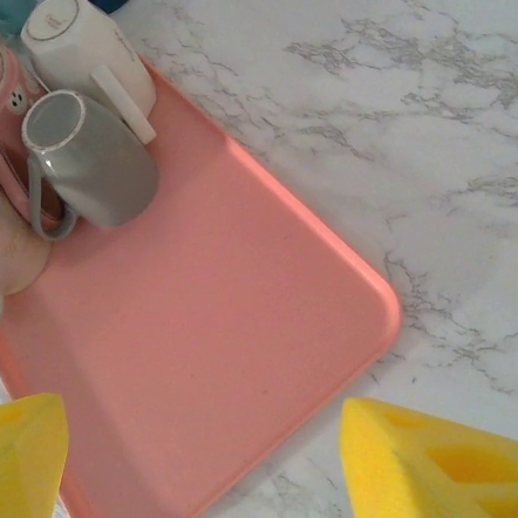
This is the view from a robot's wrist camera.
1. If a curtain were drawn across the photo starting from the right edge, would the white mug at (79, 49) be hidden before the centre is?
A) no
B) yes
A) no
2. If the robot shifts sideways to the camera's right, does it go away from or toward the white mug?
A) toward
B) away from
B) away from
